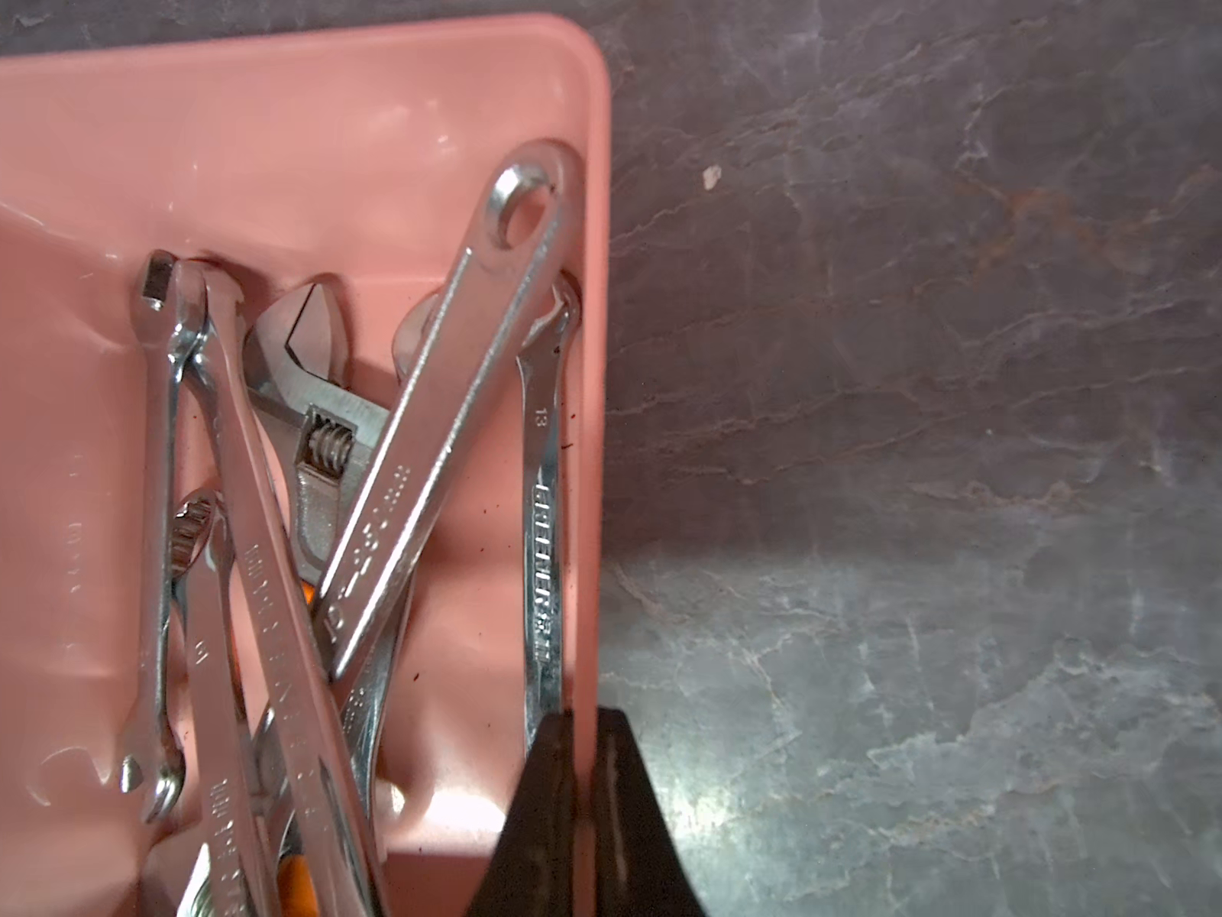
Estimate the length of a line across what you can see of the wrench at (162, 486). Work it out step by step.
Physical size ≈ 16.2 cm
Edges: (154, 820), (169, 254)
Size in the image = sqrt((169 - 154)^2 + (820 - 254)^2) = 566 px
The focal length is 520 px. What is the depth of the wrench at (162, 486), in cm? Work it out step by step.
Distance from the camera = focal length * physical size / size in the image = 520 * 16.2 / 566 = 14.9 cm
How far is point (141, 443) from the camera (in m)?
0.16
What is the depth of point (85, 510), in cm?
15.0
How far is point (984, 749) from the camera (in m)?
0.15
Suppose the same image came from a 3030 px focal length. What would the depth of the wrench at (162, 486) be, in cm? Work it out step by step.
Distance from the camera = focal length * physical size / size in the image = 3030 * 16.2 / 566 = 86.7 cm
